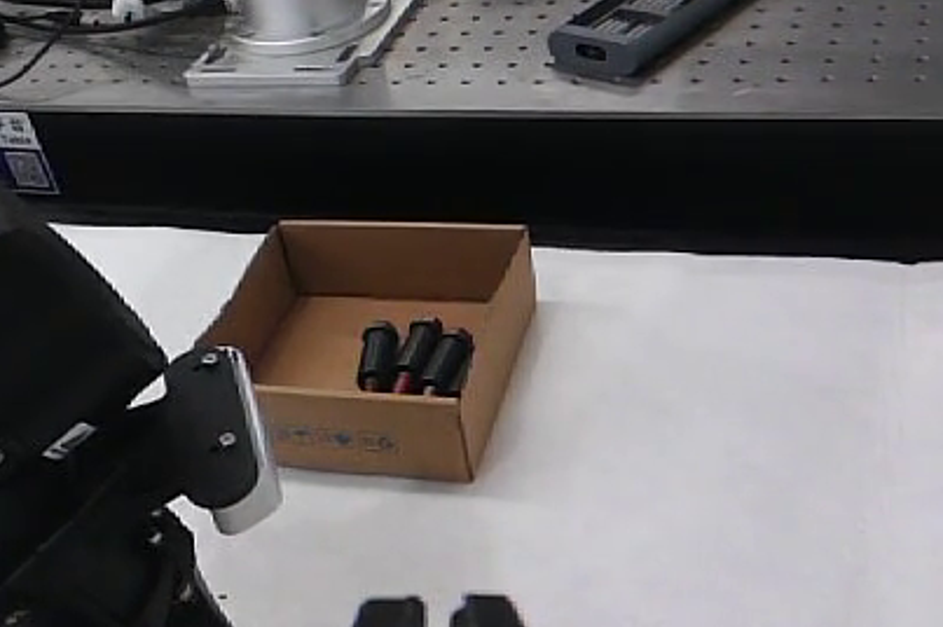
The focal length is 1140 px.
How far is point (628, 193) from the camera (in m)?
0.71
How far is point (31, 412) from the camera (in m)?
0.30
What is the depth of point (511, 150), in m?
0.72
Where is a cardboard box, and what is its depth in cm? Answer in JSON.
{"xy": [375, 436], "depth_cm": 52.9}
